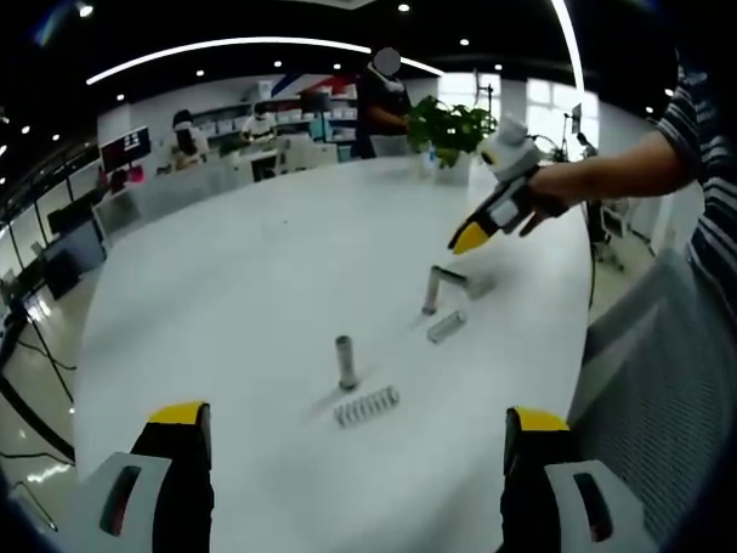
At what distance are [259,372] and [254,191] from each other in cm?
85.2

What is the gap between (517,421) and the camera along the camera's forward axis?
3.30 inches

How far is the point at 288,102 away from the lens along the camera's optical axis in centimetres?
396.2

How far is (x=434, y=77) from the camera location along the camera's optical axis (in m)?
3.976

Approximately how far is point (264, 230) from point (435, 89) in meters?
5.393

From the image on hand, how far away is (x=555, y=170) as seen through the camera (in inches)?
9.75

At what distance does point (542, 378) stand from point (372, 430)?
17.3 centimetres

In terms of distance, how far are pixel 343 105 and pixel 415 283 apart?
4.966 meters

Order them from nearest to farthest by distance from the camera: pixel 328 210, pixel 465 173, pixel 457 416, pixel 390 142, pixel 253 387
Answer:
1. pixel 457 416
2. pixel 253 387
3. pixel 328 210
4. pixel 465 173
5. pixel 390 142

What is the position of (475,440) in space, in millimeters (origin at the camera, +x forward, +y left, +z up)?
(158, -84, -126)

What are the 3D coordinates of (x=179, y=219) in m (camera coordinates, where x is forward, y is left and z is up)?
(0.708, 0.659, 0.210)

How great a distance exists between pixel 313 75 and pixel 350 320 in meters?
5.655

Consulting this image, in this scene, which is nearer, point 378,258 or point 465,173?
point 378,258

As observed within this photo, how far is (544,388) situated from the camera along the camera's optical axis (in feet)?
0.617

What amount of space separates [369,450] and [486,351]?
0.150 meters

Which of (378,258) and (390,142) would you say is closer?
(378,258)

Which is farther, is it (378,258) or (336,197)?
(336,197)

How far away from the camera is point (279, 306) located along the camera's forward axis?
0.304 meters

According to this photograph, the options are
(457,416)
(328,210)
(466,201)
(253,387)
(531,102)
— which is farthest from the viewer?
(531,102)

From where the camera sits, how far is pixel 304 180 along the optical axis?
95.8cm

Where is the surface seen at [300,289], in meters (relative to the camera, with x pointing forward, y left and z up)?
(0.334, 0.090, -0.017)

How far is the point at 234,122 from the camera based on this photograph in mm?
3620

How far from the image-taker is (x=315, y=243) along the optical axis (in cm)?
45.2
